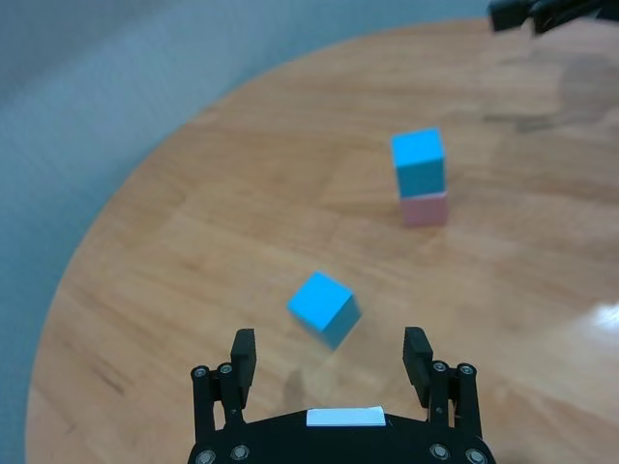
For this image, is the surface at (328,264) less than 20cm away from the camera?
no
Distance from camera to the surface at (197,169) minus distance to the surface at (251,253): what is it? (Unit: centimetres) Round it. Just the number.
10
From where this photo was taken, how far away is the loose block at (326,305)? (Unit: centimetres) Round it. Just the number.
22
